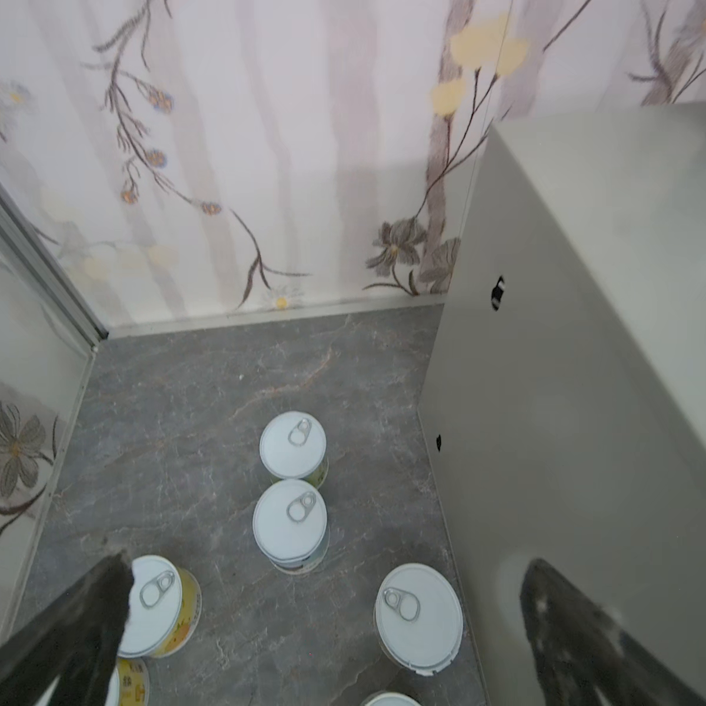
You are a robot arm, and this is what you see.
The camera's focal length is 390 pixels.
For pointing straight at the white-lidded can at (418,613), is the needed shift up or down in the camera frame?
down
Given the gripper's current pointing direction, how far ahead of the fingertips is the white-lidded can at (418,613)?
0.150 metres
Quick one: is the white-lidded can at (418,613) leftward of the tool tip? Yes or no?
no
